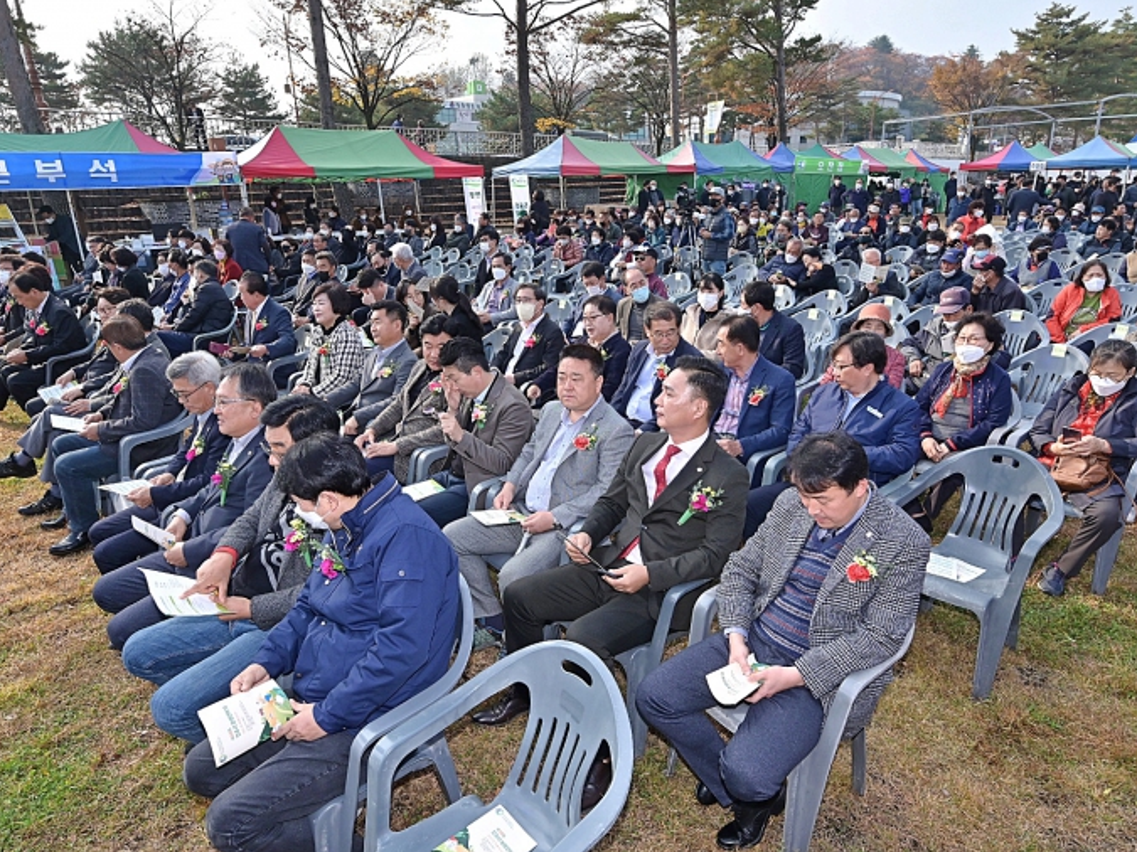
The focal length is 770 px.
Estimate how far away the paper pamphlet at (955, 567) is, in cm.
367.8
